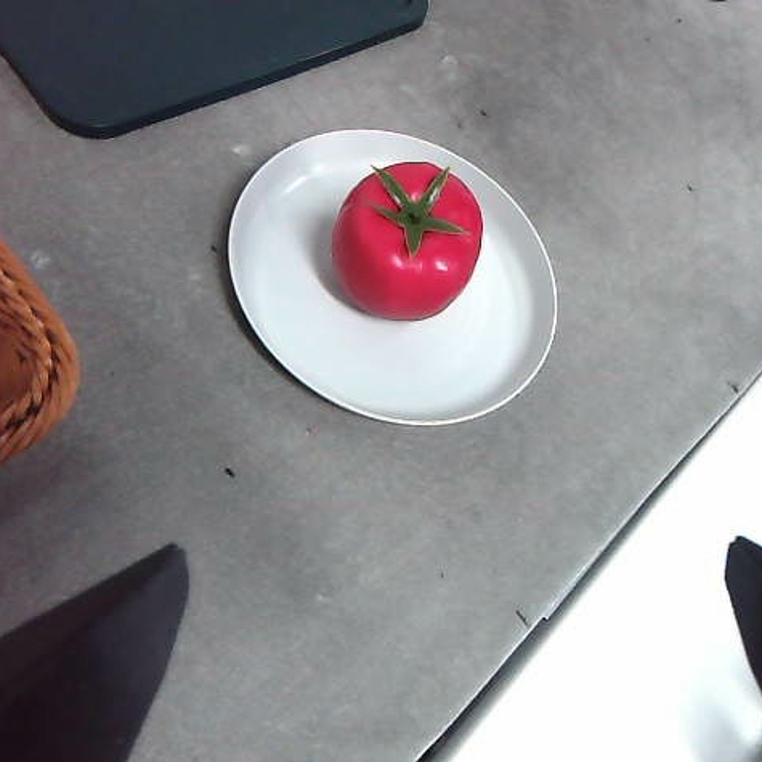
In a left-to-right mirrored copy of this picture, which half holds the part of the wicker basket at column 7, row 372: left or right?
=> Right.
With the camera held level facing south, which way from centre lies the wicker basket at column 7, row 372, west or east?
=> East.
